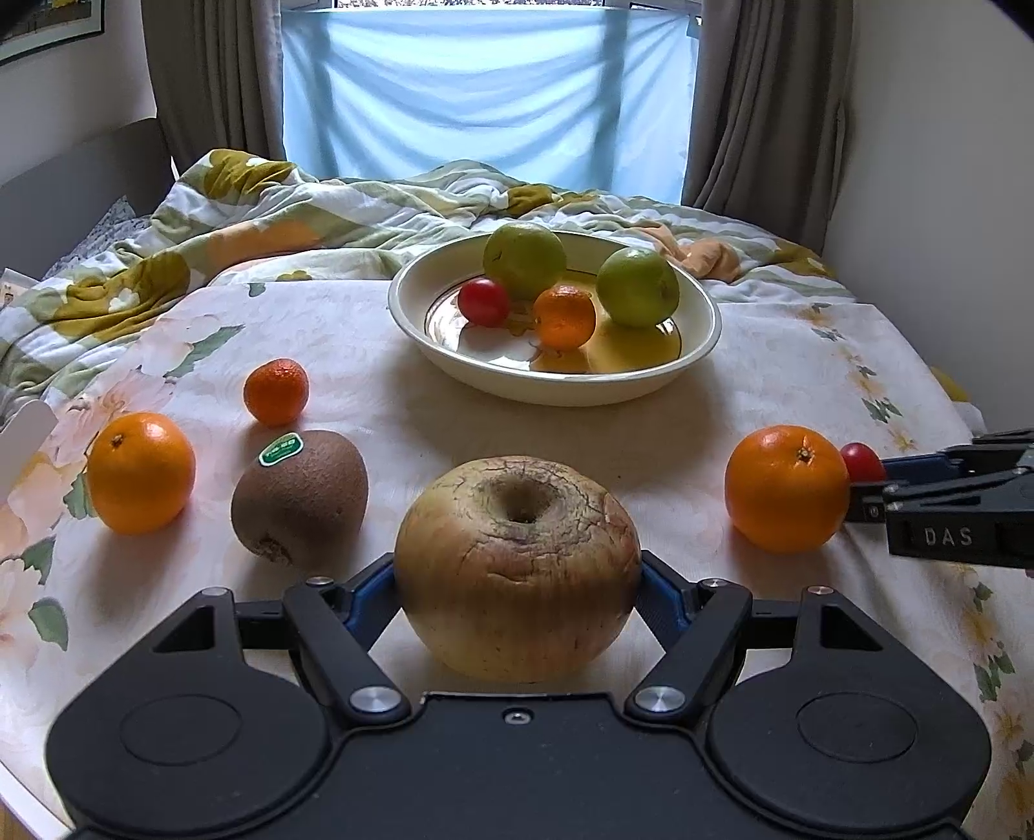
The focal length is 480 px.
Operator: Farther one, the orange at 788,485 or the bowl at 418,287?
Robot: The bowl lies farther out.
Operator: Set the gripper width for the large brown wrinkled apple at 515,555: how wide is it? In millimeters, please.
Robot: roughly 63 mm
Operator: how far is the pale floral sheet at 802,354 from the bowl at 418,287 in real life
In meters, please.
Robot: That's roughly 0.273 m.
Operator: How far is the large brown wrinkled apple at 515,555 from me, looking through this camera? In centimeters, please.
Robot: It's roughly 10.9 cm from the lens.
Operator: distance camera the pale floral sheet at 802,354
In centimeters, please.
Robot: Approximately 30.2 cm.
